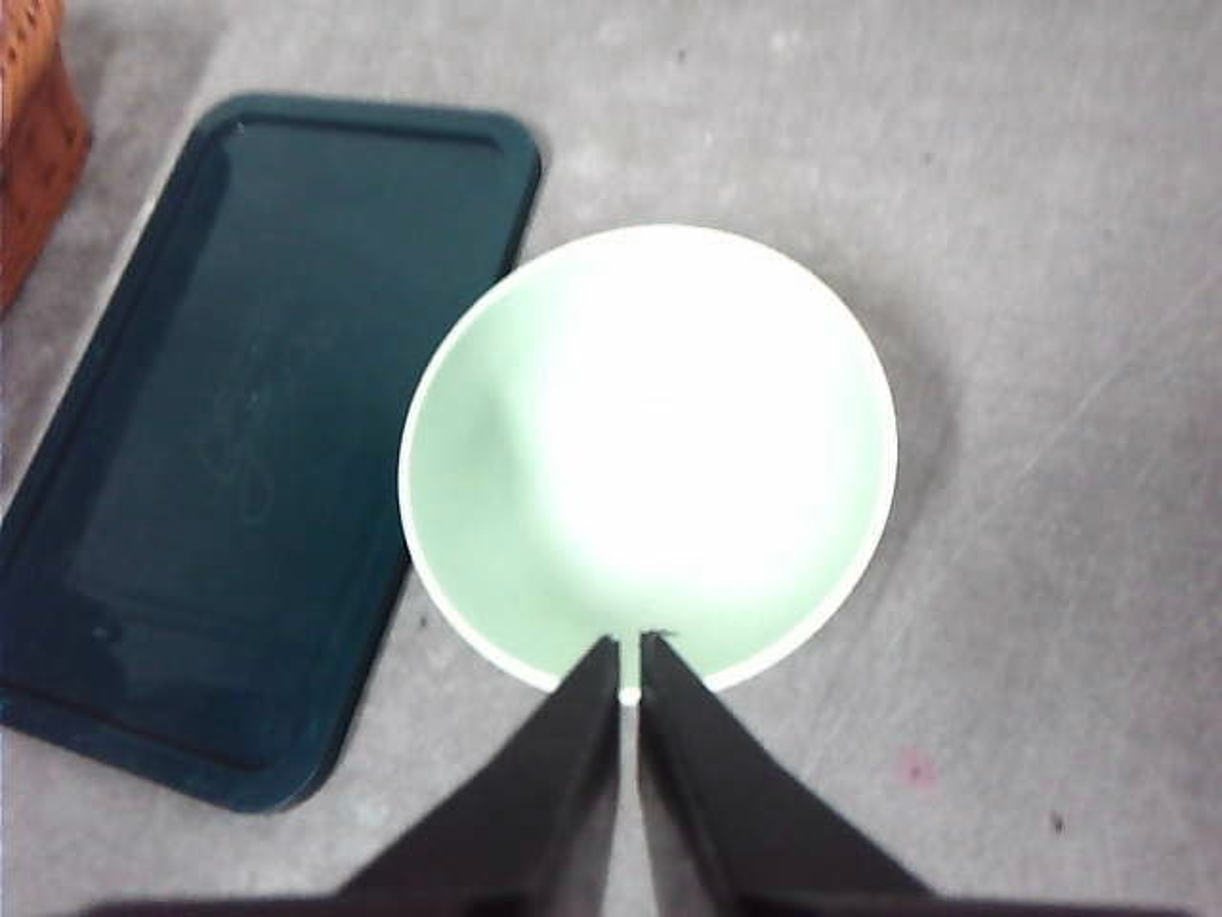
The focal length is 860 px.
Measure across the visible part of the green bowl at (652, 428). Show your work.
Actual span ≈ 13.4 cm
Edge pixels: (401, 500), (893, 424)
Apparent span = sqrt((893 - 401)^2 + (500 - 424)^2) = 498 px
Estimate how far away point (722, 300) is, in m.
0.27
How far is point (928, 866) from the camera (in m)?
0.23
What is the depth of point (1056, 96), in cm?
30.3
